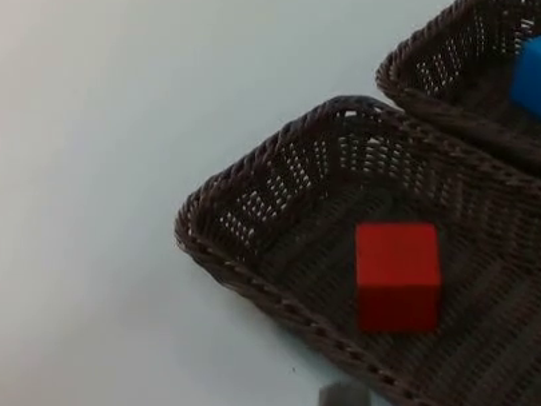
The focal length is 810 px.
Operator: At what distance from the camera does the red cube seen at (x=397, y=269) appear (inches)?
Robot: 19.1
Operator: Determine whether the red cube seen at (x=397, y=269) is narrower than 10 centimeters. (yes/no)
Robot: Yes.
